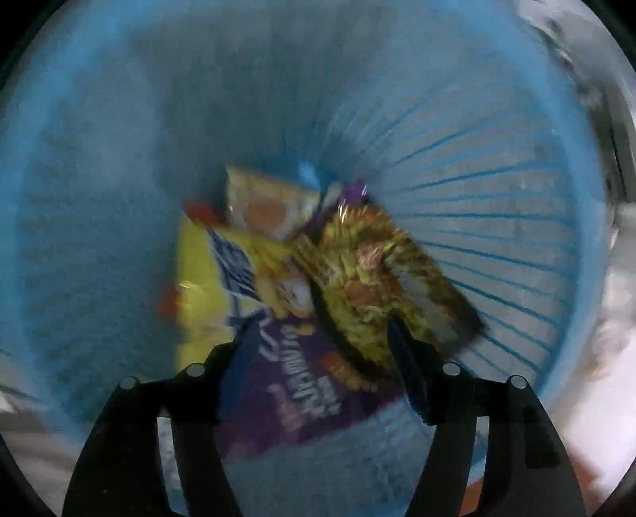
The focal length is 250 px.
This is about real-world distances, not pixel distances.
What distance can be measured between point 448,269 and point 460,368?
9.3cm

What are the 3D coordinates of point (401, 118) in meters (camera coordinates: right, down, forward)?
(0.050, -0.095, 0.133)

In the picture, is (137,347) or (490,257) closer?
(137,347)

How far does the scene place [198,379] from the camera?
0.066 m

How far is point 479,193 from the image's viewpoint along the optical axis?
12.2 cm

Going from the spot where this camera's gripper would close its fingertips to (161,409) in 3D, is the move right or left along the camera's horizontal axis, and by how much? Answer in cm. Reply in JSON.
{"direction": "left", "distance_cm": 5.1}

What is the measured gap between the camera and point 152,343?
98mm

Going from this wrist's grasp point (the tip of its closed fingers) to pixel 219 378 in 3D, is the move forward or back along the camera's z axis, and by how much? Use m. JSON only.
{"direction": "back", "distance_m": 0.061}

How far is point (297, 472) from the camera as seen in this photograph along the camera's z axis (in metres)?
0.090

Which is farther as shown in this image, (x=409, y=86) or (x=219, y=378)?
(x=409, y=86)

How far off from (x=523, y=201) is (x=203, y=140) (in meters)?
0.194

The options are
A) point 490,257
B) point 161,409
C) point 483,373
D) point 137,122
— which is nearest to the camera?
point 161,409

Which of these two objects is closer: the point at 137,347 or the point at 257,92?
the point at 137,347

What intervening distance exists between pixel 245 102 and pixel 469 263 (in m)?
0.173

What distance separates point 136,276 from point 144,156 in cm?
6.7

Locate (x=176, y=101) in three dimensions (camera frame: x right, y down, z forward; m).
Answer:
(-0.079, -0.087, 0.091)

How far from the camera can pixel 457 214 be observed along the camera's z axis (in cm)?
14.1

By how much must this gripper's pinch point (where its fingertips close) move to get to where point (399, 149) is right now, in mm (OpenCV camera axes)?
(50, -115, 21)

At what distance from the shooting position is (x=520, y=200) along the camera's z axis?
101mm

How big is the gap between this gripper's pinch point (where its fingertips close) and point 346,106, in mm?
143

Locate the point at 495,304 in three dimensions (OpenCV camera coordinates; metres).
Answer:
(0.099, 0.024, 0.115)

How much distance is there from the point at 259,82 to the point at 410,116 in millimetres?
96

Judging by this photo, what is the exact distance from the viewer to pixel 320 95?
13.2 centimetres

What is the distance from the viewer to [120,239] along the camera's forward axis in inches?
3.78

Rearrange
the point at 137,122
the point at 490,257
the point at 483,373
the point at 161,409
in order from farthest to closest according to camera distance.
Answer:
the point at 490,257, the point at 483,373, the point at 137,122, the point at 161,409

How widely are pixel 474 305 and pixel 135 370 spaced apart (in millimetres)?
190

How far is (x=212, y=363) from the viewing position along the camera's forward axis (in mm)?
75
